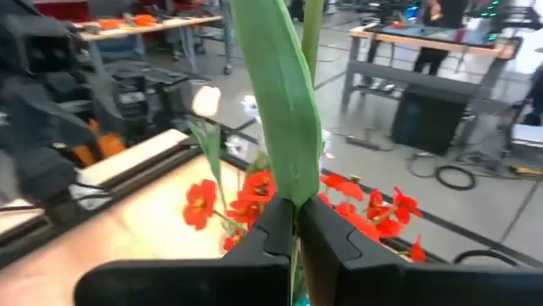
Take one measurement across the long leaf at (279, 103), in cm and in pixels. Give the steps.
Real size ≈ 1.8 cm
Opposite edges: (258, 109), (313, 95)
Size in the image = √((313 − 258)² + (109 − 95)²) = 57 px
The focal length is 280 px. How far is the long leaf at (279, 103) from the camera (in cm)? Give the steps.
Distance = focal length × real size / size in the image = 280 × 1.8 / 57 = 8.8 cm
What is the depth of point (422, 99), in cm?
245.0
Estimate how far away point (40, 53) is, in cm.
27.2
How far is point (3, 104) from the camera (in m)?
0.245
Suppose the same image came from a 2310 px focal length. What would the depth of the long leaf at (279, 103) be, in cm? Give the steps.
Distance = focal length × real size / size in the image = 2310 × 1.8 / 57 = 72.9 cm
